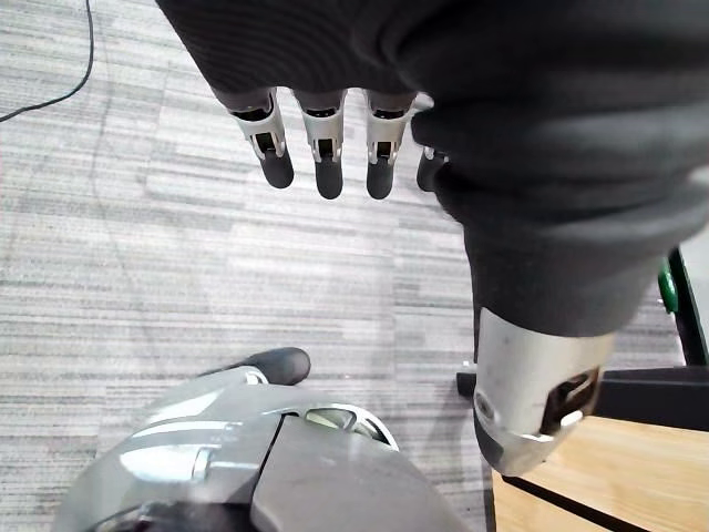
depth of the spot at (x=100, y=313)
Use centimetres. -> roughly 53.9 centimetres
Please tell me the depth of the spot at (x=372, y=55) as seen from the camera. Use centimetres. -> roughly 6.8 centimetres
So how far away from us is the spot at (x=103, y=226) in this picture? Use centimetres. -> roughly 57.5 centimetres
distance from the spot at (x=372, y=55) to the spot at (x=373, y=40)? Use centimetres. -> roughly 0.6 centimetres
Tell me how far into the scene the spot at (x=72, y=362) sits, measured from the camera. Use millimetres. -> roughly 513 millimetres
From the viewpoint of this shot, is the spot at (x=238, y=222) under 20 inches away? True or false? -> false
